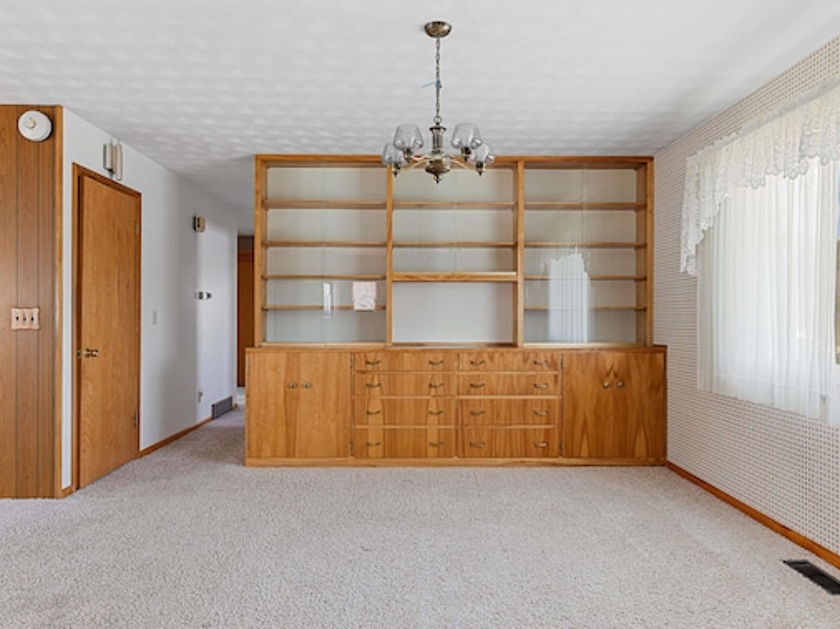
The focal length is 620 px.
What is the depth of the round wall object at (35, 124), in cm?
382.4
